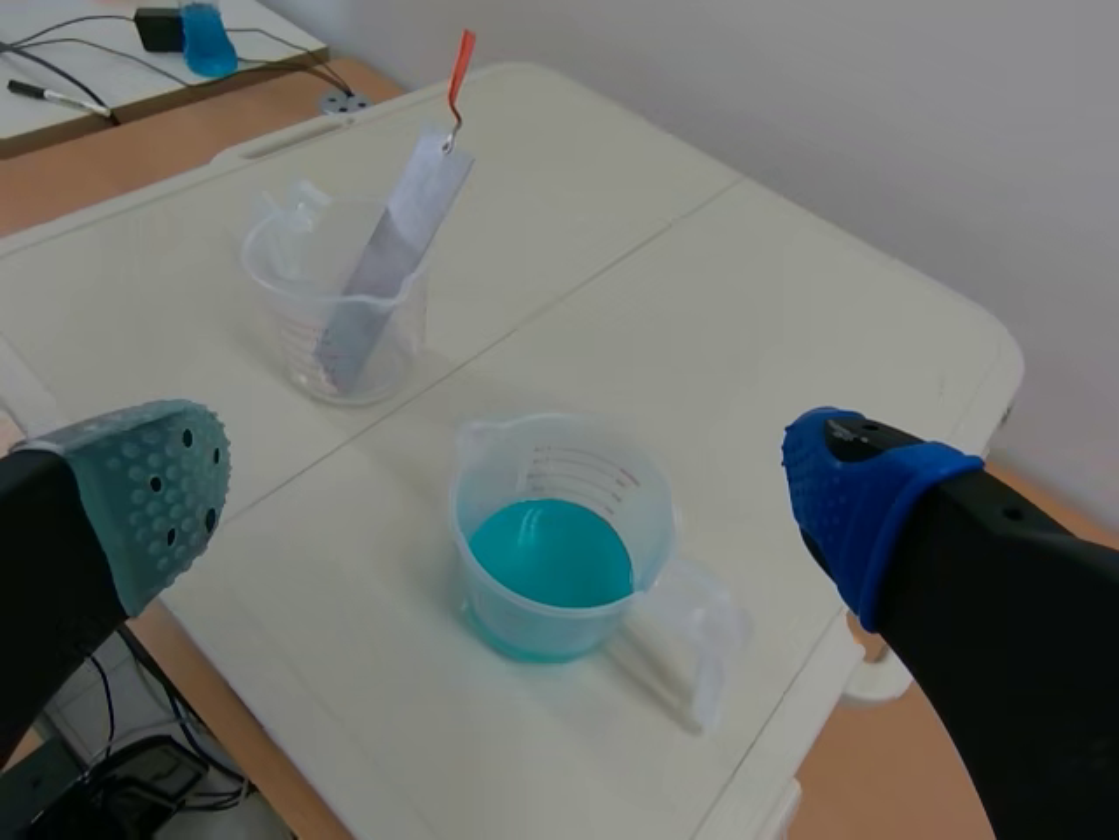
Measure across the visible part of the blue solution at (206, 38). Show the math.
Actual size ~ 5.7 cm
Edge pixels: (185, 40), (228, 38)
Size in the image = sqrt((228 - 185)**2 + (40 - 38)**2) = 43 px
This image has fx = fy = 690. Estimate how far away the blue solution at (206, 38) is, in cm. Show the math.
Distance = focal length * actual size / size in the image = 690 * 5.7 / 43 = 91.5 cm
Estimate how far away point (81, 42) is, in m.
0.963
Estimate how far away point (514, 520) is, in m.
0.336
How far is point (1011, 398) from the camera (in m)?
0.494
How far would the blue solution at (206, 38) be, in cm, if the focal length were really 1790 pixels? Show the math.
Distance = focal length * actual size / size in the image = 1790 * 5.7 / 43 = 237.3 cm
